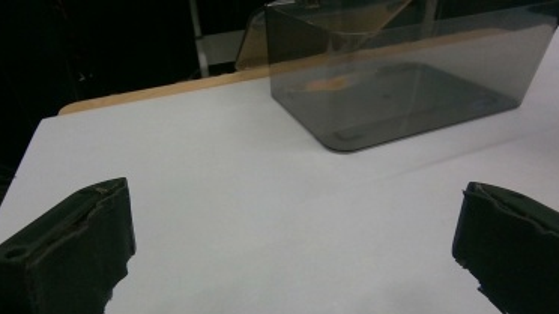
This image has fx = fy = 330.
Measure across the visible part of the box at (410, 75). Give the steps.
Actual size ≈ 24.9 cm
Edge pixels: (271, 75), (532, 75)
Size in the image = 532 − 271 = 261 px
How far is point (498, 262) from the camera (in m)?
0.077
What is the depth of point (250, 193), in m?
0.247
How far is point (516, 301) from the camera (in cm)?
7.3
